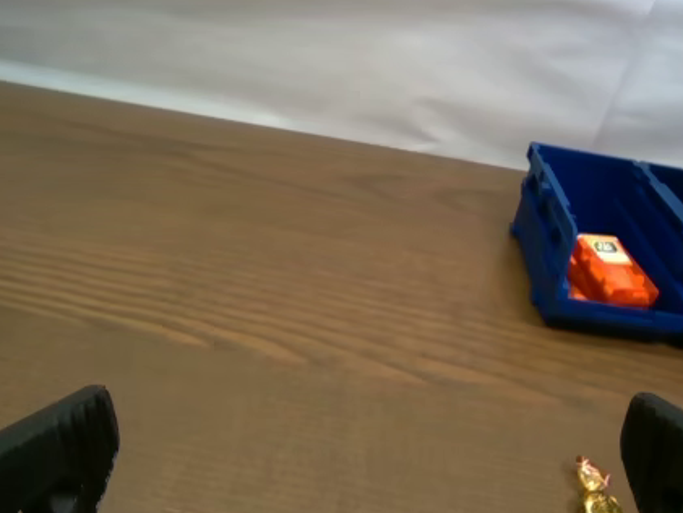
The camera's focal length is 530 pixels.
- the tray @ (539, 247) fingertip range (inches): 13.6
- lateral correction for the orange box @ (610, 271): right
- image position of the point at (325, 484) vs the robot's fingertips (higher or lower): lower
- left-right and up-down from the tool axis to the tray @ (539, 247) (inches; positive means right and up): 4.8, -4.8
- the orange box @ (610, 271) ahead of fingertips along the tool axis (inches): 10.3
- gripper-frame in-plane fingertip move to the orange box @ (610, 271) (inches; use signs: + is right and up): 6.4, -4.7
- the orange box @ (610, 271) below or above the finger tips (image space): above
